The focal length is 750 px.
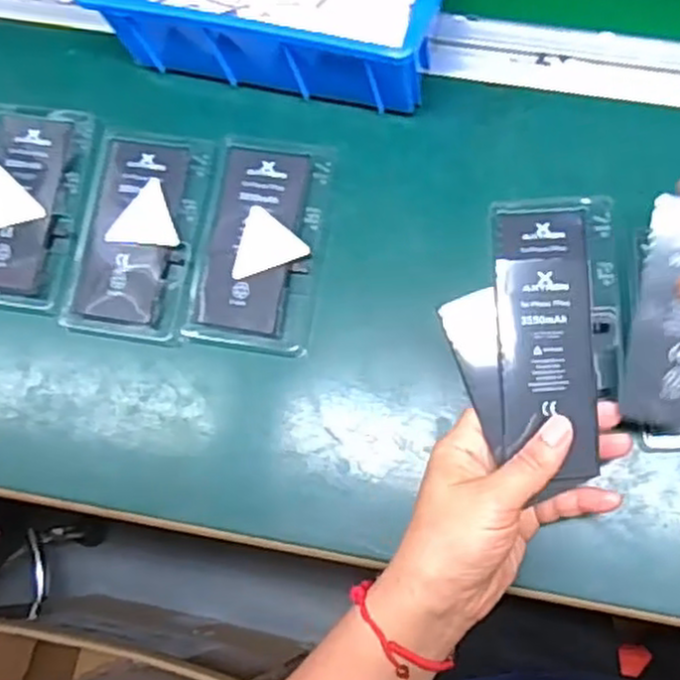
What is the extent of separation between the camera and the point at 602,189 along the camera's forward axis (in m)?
0.436

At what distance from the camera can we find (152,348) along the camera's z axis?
0.474m

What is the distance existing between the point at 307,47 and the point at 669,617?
1.224 feet

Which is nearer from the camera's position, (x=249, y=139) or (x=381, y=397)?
(x=381, y=397)

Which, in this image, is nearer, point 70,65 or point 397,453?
point 397,453

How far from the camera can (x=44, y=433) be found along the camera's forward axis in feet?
1.570

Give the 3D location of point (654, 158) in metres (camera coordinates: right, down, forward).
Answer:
(0.190, -0.109, 0.441)

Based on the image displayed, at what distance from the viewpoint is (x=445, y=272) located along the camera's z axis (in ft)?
1.450

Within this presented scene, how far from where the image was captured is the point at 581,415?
367mm

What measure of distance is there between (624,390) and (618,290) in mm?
58

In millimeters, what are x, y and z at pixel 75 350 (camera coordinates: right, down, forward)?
(-154, 9, 485)

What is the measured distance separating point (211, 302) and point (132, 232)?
0.065 metres

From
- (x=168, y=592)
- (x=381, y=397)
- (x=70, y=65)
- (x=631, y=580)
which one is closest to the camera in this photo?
(x=631, y=580)

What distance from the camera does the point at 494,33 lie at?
48.3 cm

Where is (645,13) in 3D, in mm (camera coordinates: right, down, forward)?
(219, -230, 531)

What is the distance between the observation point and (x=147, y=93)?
1.682 ft

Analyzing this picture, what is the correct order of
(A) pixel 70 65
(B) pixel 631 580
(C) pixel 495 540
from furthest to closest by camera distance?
(A) pixel 70 65
(B) pixel 631 580
(C) pixel 495 540

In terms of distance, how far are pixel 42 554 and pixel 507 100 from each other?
95.8 centimetres

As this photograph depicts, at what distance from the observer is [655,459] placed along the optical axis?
0.395 metres

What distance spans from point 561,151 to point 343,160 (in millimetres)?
130

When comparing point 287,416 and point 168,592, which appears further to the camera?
point 168,592

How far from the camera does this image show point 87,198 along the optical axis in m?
0.499

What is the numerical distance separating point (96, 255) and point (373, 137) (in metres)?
0.182
